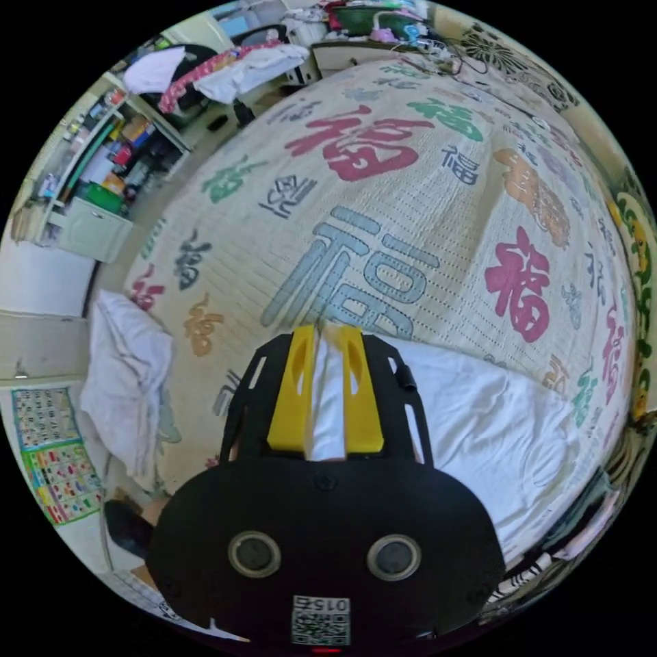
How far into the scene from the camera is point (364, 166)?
182 millimetres

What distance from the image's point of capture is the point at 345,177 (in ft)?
0.604

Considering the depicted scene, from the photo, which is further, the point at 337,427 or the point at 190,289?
the point at 190,289

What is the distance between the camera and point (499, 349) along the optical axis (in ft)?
0.492

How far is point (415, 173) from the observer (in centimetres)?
17.0

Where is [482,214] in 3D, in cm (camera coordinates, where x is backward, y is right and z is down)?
(-15.5, 17.8, -13.8)

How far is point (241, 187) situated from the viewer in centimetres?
20.7

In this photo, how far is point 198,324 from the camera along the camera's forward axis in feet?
0.662

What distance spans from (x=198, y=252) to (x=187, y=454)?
0.286 m

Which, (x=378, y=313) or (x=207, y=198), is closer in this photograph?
(x=378, y=313)

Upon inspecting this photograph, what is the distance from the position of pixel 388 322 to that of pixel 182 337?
0.246 meters

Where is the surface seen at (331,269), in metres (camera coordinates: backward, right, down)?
(-0.180, 0.002, -0.061)

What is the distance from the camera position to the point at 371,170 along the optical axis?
17.9cm

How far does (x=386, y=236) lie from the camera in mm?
173

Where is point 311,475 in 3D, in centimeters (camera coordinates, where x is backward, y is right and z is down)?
(-4.6, -0.5, 4.0)

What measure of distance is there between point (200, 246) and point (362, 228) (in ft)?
0.690

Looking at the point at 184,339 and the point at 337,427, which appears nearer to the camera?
the point at 337,427

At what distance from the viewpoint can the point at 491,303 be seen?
0.501ft

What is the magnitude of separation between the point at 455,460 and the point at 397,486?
0.183 meters

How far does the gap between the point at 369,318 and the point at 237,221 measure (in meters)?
0.199

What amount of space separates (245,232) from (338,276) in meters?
0.128
